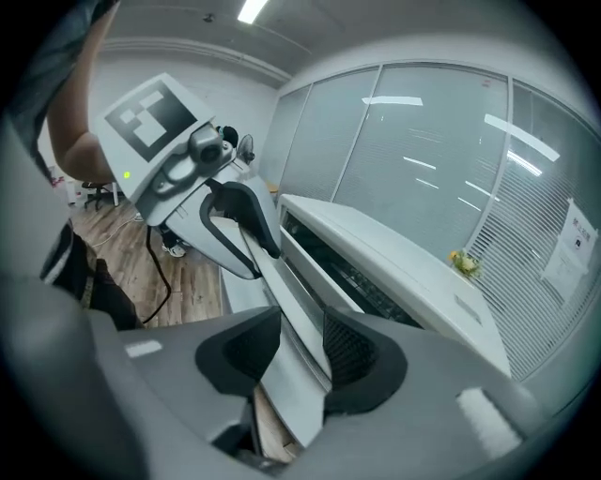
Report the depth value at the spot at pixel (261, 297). 356 mm.
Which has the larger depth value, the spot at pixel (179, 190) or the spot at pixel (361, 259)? The spot at pixel (361, 259).
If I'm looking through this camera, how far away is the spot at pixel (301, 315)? 103 mm.
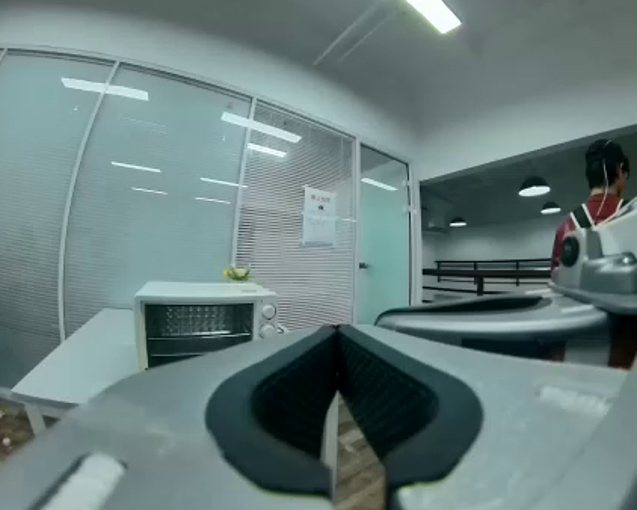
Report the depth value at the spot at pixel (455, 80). 2038 mm.
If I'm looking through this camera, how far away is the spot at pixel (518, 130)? 1572 mm.
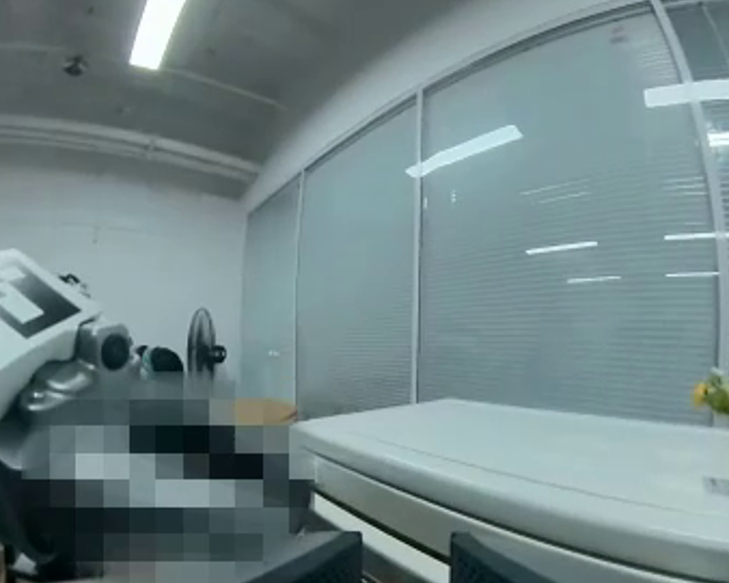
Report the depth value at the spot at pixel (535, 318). 994 mm.
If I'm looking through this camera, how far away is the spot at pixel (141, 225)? 2907 mm.
